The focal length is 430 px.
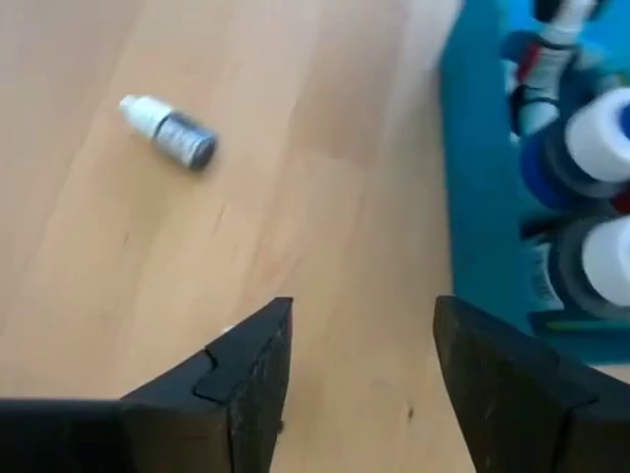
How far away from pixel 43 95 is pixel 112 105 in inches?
1.33

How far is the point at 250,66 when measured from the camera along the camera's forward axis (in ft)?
0.797

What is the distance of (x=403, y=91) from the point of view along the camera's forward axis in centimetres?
25.7

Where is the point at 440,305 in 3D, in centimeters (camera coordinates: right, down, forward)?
(2.9, 1.6, 10.0)

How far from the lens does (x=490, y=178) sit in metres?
0.193

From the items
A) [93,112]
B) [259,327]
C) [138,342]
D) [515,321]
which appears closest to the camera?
[259,327]

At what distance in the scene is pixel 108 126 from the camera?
0.715ft

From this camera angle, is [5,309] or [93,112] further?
[93,112]

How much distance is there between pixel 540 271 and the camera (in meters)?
0.162

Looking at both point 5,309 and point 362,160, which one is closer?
point 5,309

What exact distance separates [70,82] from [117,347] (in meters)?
0.140

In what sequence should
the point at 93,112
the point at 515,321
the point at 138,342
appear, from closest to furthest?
the point at 515,321 < the point at 138,342 < the point at 93,112

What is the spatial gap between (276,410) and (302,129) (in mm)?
178

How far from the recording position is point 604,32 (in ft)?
0.788

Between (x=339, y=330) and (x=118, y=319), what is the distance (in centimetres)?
10.4

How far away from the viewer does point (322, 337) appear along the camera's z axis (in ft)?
0.685

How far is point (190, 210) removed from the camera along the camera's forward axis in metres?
0.214

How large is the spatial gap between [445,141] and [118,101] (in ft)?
0.593

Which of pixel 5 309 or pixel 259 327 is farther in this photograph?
pixel 5 309

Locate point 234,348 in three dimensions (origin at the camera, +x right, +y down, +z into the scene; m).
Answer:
(-0.014, 0.020, 0.075)

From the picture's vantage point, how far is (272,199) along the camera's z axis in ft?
0.734

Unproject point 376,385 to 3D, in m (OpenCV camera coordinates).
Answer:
(0.030, 0.073, 0.207)
